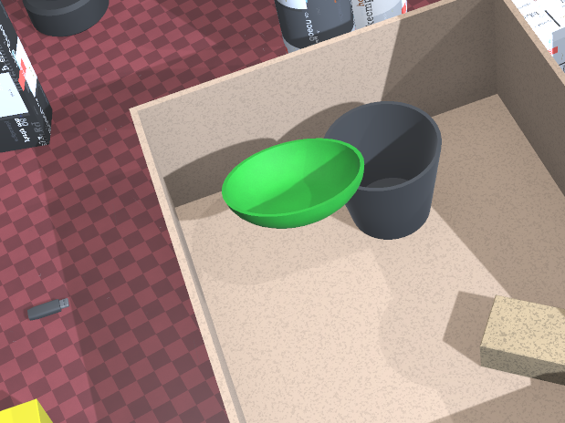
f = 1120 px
- please estimate depth for the bowl near (294, 182)
Tell me briefly.
- Its depth is about 0.834 m.
- I need to know which is nearer the camera, the box near (544, 343) or the cup near (389, 162). Tell me briefly.
- The box is nearer.
- Checking: how far is the plug near (47, 309) from my camera right now? Tell me briefly.
- Estimated at 0.888 m.
- What's farther from the viewpoint: the surface at (115, 124) or the surface at (431, 349)? Tell me briefly.
- The surface at (115, 124) lies farther out.
- the depth at the surface at (343, 313)? Tell me briefly.
- 0.842 m, roughly.
